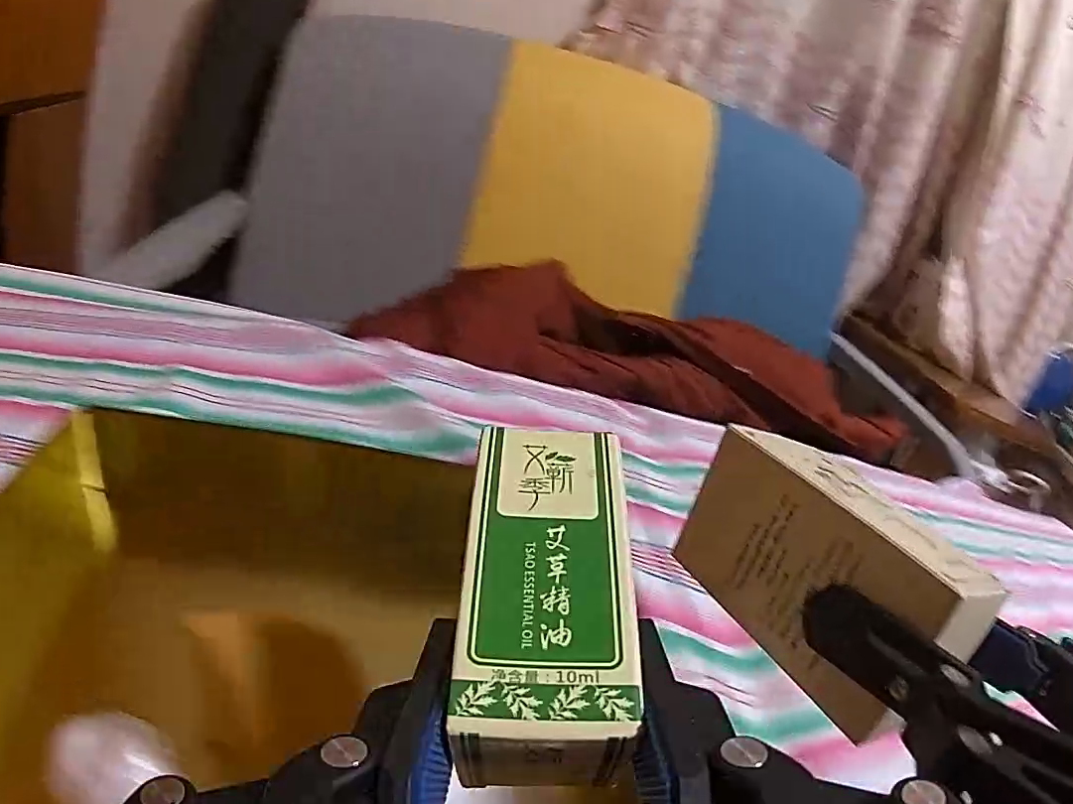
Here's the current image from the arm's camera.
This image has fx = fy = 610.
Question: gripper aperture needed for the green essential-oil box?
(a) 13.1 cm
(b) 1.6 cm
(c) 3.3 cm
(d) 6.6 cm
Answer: (c)

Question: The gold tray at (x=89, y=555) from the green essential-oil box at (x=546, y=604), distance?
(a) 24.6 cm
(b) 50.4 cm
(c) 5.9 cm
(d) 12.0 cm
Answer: (a)

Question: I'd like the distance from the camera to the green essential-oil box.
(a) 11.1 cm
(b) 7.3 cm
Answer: (a)

